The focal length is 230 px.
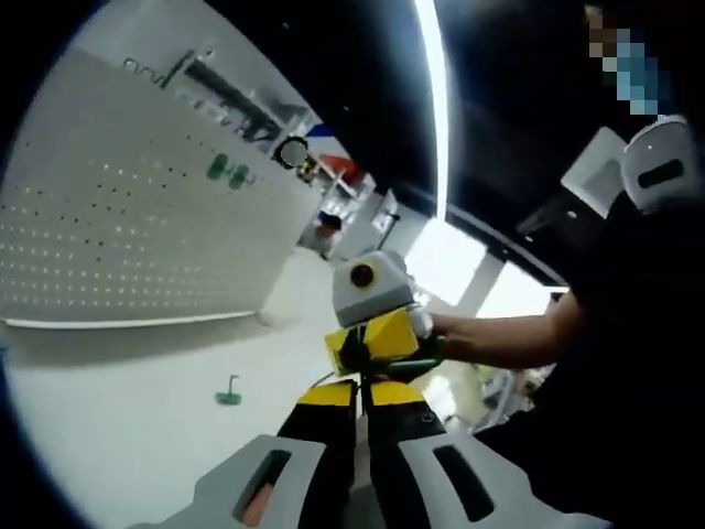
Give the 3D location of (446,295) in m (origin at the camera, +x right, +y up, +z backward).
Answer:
(2.033, -0.600, -4.970)

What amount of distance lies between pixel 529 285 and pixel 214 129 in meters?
5.94

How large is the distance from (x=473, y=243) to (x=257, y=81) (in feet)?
17.00

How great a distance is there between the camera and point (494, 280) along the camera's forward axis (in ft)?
15.26

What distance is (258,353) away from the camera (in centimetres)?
46.2

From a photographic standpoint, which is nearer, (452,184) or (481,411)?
(481,411)

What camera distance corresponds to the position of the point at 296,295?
0.93 m

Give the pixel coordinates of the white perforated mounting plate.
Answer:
(121, 222)

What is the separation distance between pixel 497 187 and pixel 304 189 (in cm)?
356.9

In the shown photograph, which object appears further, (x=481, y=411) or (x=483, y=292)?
(x=483, y=292)

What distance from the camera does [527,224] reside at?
335.7cm

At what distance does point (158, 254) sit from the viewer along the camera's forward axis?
0.27m

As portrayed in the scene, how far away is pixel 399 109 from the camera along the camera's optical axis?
2.54m

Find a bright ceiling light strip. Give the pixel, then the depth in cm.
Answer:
(438, 99), 173.3 cm

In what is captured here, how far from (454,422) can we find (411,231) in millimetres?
4431

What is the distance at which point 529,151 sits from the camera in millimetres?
1890

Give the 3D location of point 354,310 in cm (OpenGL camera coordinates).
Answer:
(-0.2, -3.9, -22.0)

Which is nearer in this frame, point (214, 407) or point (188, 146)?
point (188, 146)

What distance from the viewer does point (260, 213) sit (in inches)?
17.34

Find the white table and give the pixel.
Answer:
[121, 440]
